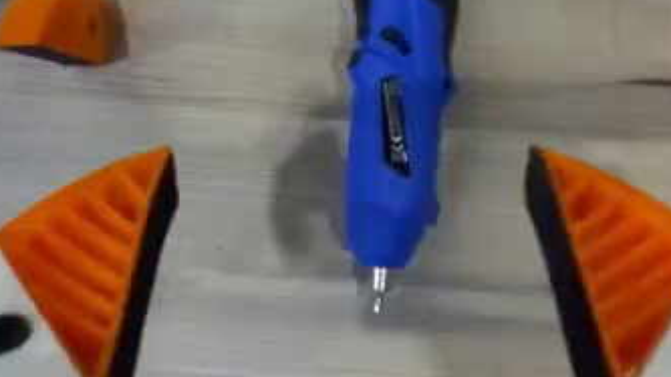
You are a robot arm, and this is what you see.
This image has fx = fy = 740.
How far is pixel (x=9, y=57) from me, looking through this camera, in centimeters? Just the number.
40.5
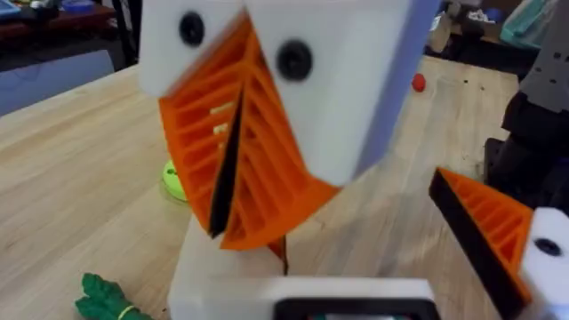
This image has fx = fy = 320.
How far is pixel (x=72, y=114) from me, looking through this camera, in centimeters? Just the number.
52.8
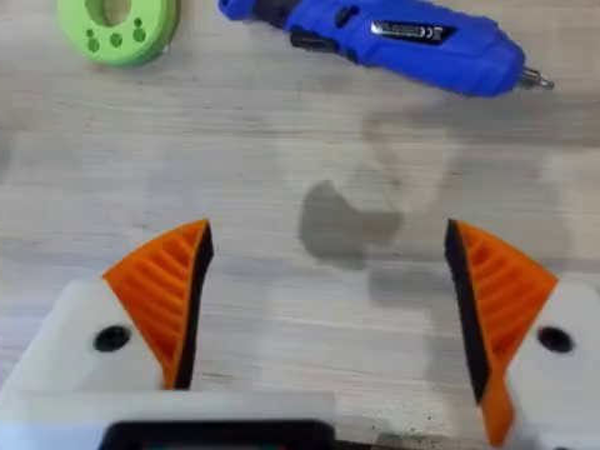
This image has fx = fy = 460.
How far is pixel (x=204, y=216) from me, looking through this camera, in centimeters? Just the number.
37.2
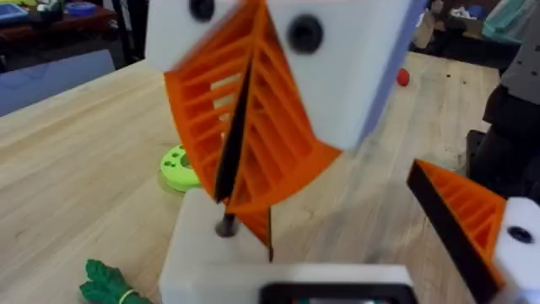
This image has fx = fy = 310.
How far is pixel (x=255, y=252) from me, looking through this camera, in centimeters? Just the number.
11.0
